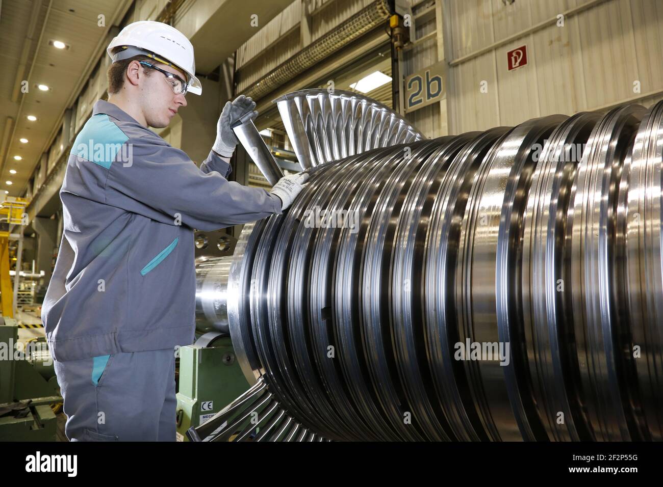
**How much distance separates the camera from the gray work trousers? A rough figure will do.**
Relative to the camera, the gray work trousers sits at a depth of 1.4 m.

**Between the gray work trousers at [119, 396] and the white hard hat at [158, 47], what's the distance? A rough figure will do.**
The direct distance between the gray work trousers at [119, 396] and the white hard hat at [158, 47] works out to 0.9 m.

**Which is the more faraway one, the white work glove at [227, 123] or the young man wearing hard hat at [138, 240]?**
Looking at the white work glove at [227, 123] and the young man wearing hard hat at [138, 240], the one further back is the white work glove.

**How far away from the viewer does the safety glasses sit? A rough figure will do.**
Measured from the camera, the safety glasses is 1.7 m away.

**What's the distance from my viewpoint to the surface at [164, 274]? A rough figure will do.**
The surface at [164, 274] has a depth from the camera of 1.5 m.

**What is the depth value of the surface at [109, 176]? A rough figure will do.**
The distance between the lens and the surface at [109, 176] is 1.4 m.

